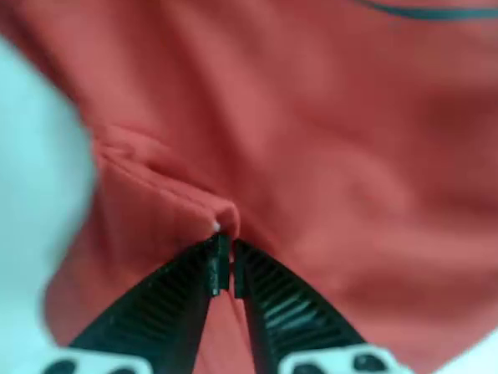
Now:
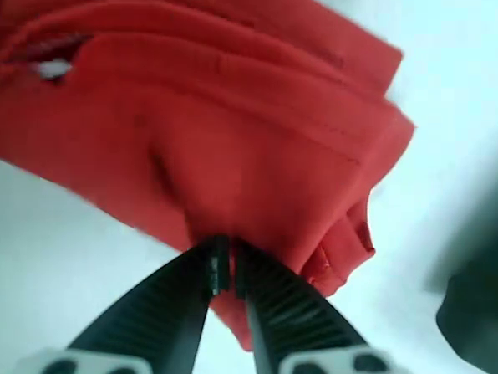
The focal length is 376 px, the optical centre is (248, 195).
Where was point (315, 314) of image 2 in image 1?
on the gripper
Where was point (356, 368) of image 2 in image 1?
on the gripper
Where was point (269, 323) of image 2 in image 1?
on the gripper
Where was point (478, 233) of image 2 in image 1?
out of view
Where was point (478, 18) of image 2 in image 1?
out of view
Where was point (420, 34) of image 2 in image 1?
out of view
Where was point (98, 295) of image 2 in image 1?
hidden
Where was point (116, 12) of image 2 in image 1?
out of view
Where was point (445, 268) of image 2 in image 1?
out of view
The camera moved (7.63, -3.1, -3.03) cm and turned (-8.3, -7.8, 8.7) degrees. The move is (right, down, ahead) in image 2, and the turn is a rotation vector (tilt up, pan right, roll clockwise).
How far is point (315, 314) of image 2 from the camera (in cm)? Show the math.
Same point in image 1: it moves with the camera, so can't triangulate
Estimated depth ~ 9.3 cm
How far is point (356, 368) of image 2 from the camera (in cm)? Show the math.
Same point in image 1: it moves with the camera, so can't triangulate
Estimated depth ~ 7.5 cm
